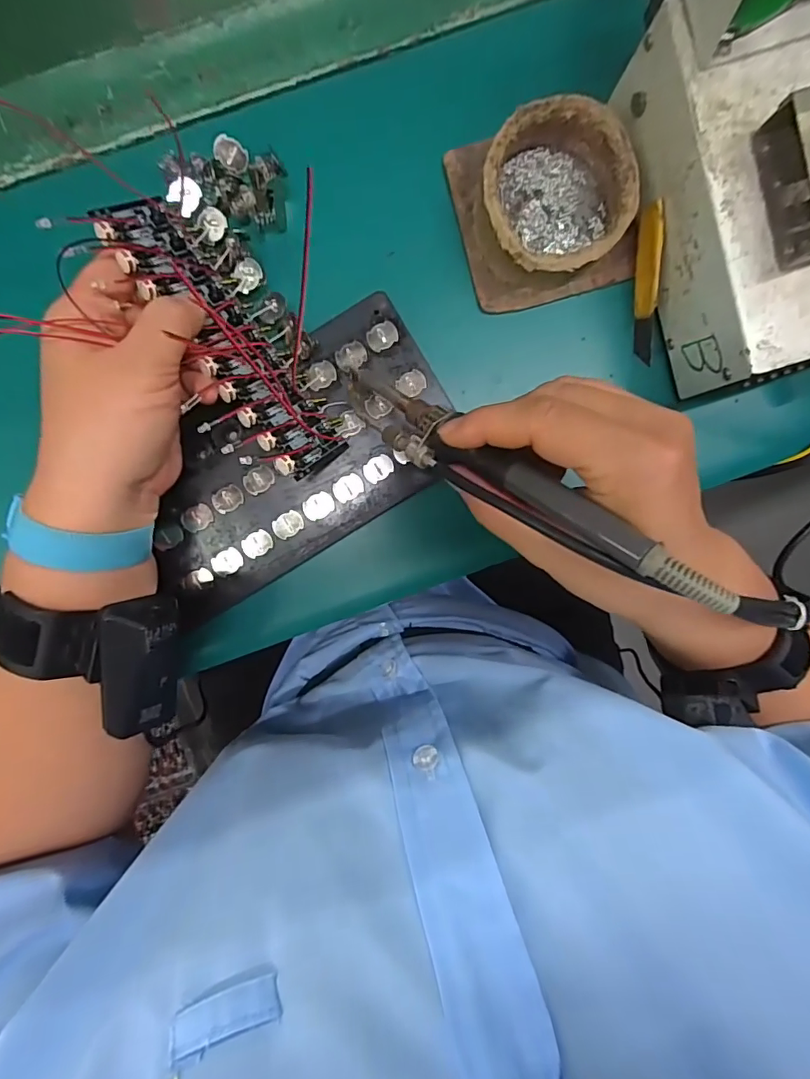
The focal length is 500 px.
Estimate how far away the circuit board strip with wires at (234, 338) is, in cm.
27.4
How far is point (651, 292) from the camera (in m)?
0.288
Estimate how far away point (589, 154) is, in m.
0.263
